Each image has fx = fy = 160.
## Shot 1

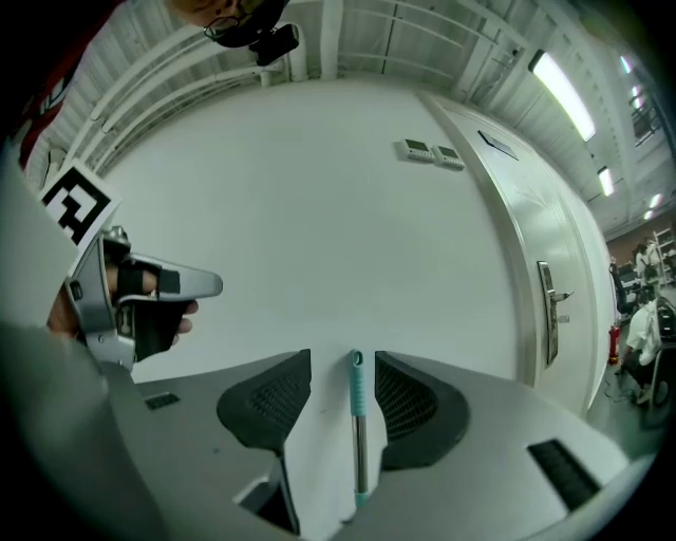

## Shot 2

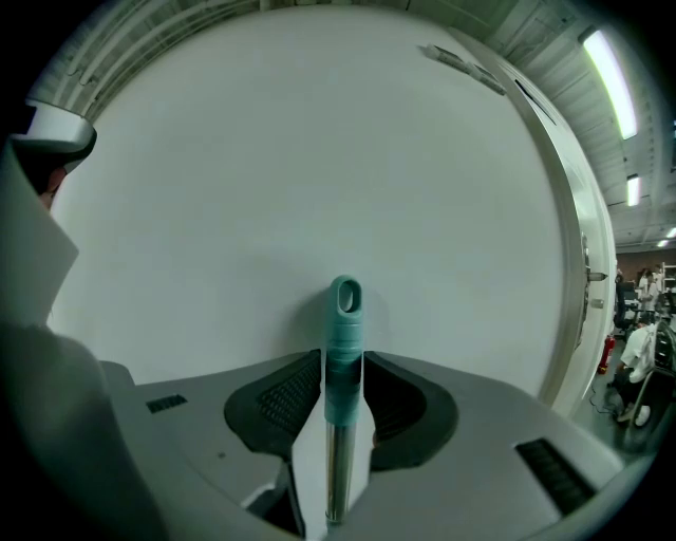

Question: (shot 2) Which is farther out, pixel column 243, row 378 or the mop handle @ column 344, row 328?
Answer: The mop handle @ column 344, row 328

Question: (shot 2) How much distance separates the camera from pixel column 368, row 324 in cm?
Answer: 11.6 centimetres

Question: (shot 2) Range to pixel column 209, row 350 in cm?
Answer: 10.6 centimetres

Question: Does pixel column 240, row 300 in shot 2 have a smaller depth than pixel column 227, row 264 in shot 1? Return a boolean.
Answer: True

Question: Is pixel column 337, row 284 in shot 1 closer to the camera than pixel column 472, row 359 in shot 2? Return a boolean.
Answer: False

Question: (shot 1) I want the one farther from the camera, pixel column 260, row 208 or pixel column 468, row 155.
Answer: Pixel column 468, row 155

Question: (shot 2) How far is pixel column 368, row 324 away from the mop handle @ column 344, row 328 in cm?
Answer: 2.7 centimetres

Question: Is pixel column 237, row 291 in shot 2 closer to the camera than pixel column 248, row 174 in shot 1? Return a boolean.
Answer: True

